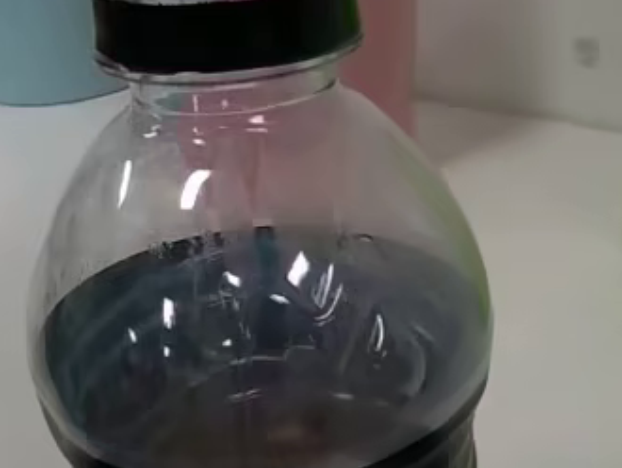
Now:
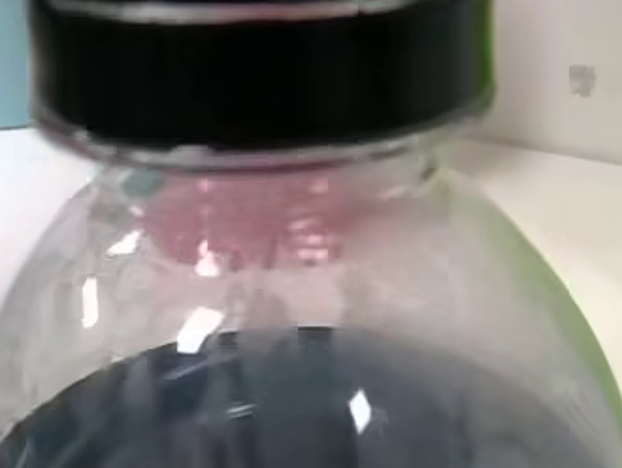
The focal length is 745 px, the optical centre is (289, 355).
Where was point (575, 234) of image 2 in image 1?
[574, 196]
